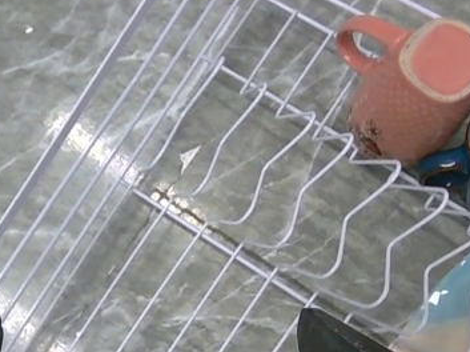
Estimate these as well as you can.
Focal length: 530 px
**Question:** Should a hand pushing the pink mug toward the gripper rest on its left side, camera's view?
A) yes B) no
**Answer:** B)

**Question:** Is a small rightward camera yaw a good way to centre the pink mug?
A) no B) yes
**Answer:** B)

